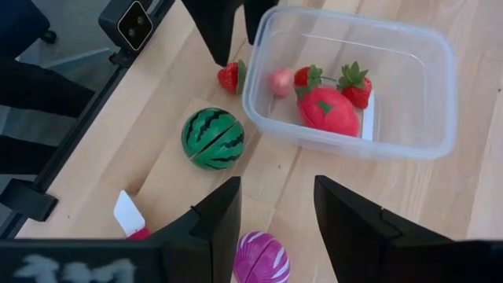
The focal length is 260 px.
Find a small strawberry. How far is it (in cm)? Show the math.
Position in the image: (355, 85)
Opposite edges: (338, 80), (371, 88)
Apparent span = √((371 − 338)² + (88 − 80)²) = 34 px
True span ≈ 3.6 cm
Depth = focal length × true span / apparent span = 260 × 3.6 / 34 = 27.5 cm
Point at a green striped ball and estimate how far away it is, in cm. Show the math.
Position in the image: (212, 133)
Opposite edges: (190, 117), (234, 161)
Apparent span = √((234 − 190)² + (161 − 117)²) = 62 px
True span ≈ 5.8 cm
Depth = focal length × true span / apparent span = 260 × 5.8 / 62 = 24.3 cm
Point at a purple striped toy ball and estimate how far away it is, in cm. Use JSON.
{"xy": [261, 260], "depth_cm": 20.9}
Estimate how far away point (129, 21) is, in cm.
28.2
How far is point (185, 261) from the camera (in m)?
0.04
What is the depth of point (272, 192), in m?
0.27
